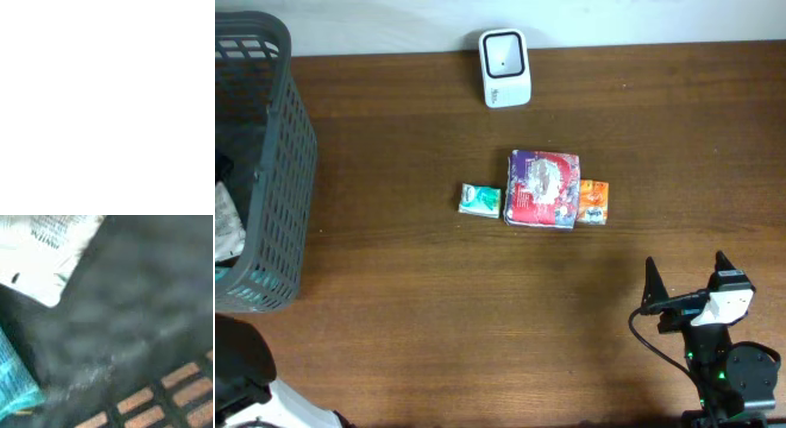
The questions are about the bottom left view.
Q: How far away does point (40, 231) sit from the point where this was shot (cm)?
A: 23.1 centimetres.
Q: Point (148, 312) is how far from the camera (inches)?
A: 11.1 inches.
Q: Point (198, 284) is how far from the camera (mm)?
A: 282 millimetres.
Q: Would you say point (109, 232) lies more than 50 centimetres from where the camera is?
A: Nope.
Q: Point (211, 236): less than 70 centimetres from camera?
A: Yep.
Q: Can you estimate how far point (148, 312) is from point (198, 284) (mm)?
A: 41 millimetres.
